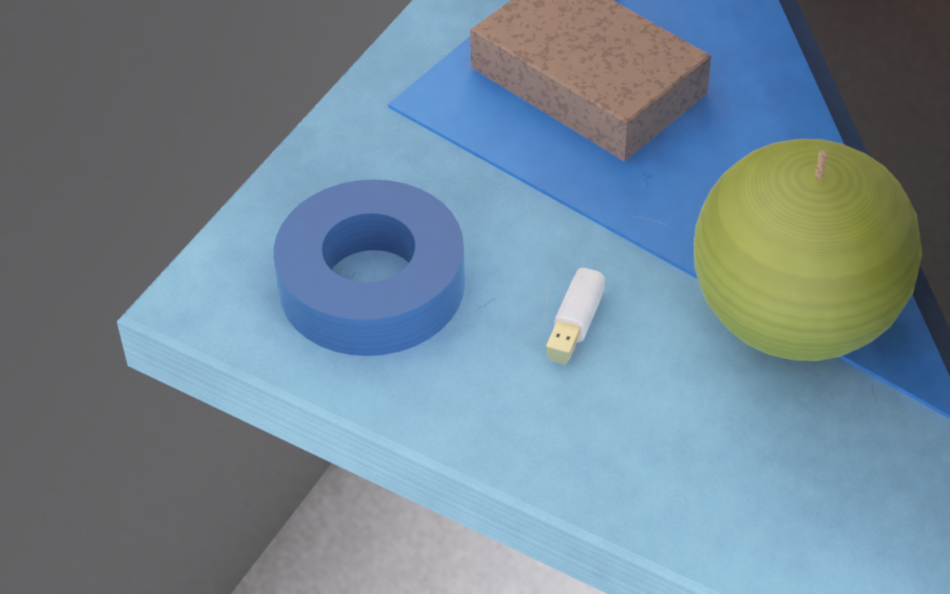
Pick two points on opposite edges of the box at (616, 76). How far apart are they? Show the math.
True size: about 8.1 cm
Edges: (501, 6), (679, 115)
Size in the image = sqrt((679 - 501)^2 + (115 - 6)^2) = 209 px
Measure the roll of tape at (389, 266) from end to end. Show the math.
True size: about 6.4 cm
Edges: (275, 272), (464, 263)
Size in the image = sqrt((464 - 275)^2 + (272 - 263)^2) = 189 px
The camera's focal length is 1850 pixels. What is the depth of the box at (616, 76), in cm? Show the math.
Depth = focal length * true size / size in the image = 1850 * 8.1 / 209 = 71.7 cm
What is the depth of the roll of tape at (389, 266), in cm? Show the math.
Depth = focal length * true size / size in the image = 1850 * 6.4 / 189 = 62.6 cm
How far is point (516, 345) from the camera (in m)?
0.63
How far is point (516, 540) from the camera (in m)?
0.60
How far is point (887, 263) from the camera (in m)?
0.57
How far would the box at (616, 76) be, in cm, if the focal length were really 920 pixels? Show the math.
Depth = focal length * true size / size in the image = 920 * 8.1 / 209 = 35.7 cm
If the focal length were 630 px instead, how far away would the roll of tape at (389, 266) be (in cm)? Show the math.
Depth = focal length * true size / size in the image = 630 * 6.4 / 189 = 21.3 cm
